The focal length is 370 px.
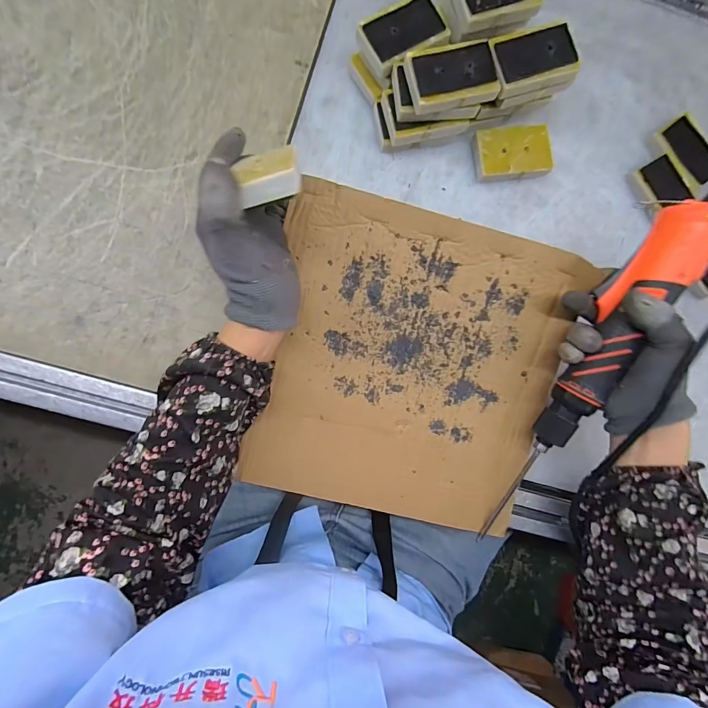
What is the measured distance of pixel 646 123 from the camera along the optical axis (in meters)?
0.433

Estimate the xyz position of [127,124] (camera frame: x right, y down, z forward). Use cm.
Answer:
(-23.0, -23.3, 38.1)

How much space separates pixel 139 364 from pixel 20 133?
0.257 m

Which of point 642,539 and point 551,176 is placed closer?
point 642,539

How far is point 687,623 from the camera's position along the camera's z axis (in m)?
0.289

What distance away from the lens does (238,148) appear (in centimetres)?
29.1

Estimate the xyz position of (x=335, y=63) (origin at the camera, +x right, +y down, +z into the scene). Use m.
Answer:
(-0.021, -0.323, 0.417)

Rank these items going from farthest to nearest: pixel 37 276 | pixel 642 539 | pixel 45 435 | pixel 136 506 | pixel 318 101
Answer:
1. pixel 45 435
2. pixel 318 101
3. pixel 37 276
4. pixel 642 539
5. pixel 136 506

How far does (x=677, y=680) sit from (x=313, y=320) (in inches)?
15.39

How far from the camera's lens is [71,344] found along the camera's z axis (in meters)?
0.361

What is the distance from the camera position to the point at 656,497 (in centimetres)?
31.4

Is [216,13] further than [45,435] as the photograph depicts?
No

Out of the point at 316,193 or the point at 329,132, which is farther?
the point at 329,132

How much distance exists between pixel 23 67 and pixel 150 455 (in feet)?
1.358

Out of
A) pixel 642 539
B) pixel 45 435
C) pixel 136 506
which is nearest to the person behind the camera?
pixel 136 506

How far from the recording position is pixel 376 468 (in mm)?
380

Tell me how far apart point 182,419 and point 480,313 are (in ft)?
0.903

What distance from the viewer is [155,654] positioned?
0.204m

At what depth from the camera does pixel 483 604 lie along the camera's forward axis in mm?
1145

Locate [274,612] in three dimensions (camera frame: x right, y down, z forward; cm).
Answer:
(-5.3, 17.3, 25.0)

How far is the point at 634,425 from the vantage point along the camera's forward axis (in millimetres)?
318

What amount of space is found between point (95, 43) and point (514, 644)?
1550 mm

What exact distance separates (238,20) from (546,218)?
39.6 centimetres
